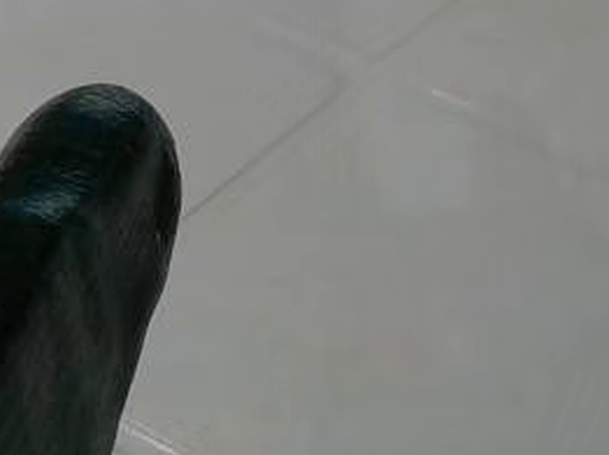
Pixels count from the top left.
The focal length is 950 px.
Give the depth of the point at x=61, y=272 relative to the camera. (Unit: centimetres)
approx. 7.3 centimetres
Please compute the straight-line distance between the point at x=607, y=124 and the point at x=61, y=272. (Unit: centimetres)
approx. 17.4 centimetres
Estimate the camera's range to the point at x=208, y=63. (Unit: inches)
approx. 8.9 inches
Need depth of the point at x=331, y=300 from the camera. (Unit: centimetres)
approx. 18.2 centimetres
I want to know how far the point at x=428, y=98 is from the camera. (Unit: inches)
approx. 8.7 inches
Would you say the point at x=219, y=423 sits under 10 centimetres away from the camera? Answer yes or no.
no
